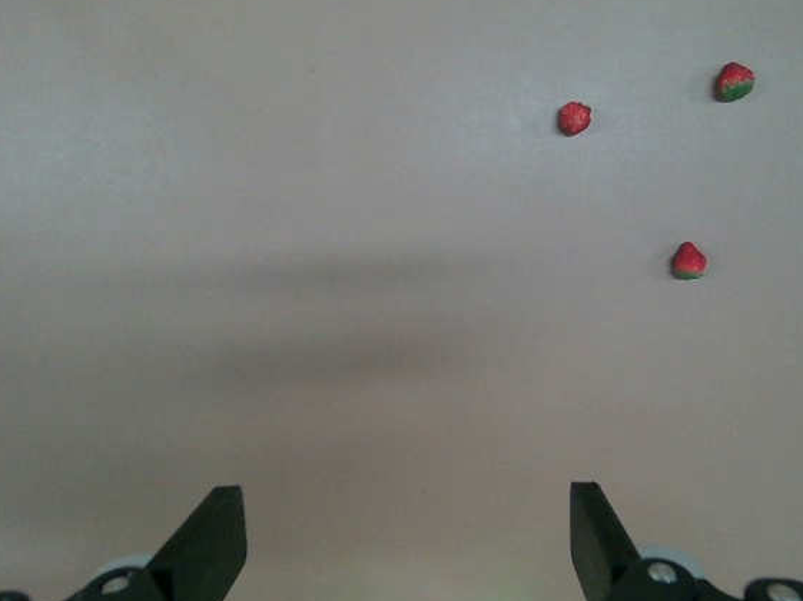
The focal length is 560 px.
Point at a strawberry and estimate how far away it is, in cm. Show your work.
Location: (735, 80)
Edge pixels: (734, 63), (734, 100)
Apparent span = 100 - 63 = 37 px
Real span ≈ 3.5 cm
Distance = focal length × real span / apparent span = 560 × 3.5 / 37 = 53.0 cm
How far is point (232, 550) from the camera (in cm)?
14.3
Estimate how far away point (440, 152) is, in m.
0.58
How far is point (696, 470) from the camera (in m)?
0.64
